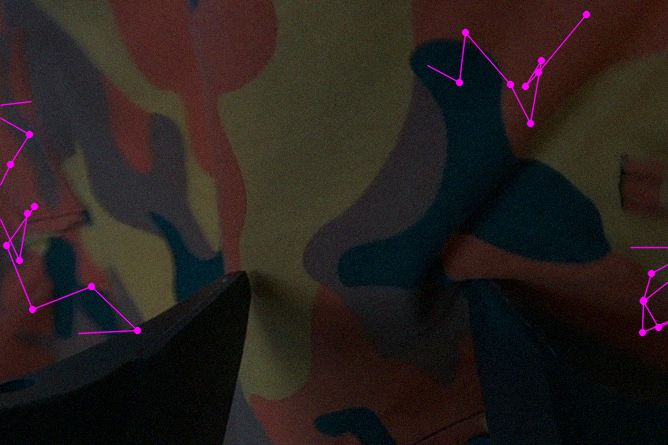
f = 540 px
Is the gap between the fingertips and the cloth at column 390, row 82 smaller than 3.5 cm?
No.

